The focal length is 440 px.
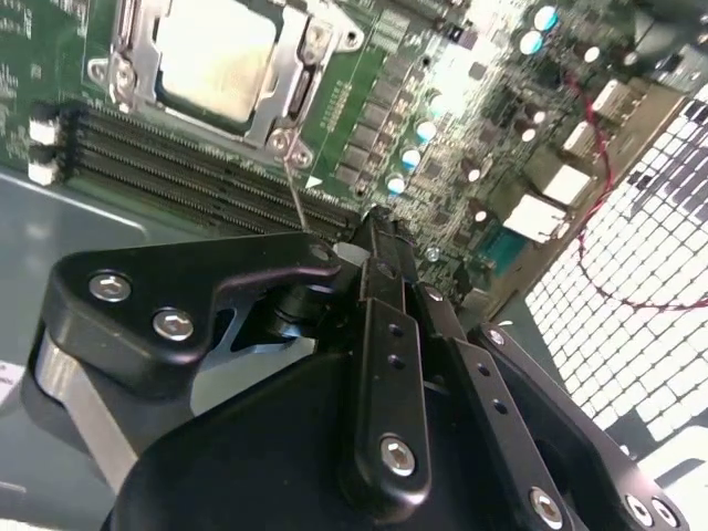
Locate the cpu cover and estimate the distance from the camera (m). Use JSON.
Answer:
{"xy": [297, 89], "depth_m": 0.185}

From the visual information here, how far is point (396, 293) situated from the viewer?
0.112 meters

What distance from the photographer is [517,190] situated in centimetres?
19.3

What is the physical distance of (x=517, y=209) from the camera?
188 mm

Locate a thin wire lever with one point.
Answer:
[299, 207]

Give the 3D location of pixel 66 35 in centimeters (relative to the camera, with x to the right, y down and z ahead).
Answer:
(-11.8, -9.4, 17.9)

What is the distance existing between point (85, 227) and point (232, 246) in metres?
0.151

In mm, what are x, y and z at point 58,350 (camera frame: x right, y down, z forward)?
(-46, 14, 68)

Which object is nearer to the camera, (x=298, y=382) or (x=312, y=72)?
(x=298, y=382)

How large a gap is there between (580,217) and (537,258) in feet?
0.089

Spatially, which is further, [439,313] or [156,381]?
[439,313]

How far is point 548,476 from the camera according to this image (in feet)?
0.231

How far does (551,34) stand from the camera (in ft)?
0.573

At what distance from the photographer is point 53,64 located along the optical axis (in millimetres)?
185

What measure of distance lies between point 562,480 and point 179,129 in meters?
0.195

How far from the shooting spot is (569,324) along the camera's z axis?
0.172m

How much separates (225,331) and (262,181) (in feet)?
0.437

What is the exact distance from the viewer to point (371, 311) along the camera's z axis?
0.094 m

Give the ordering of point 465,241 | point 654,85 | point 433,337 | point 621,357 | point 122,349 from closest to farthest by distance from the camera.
point 122,349, point 433,337, point 621,357, point 654,85, point 465,241
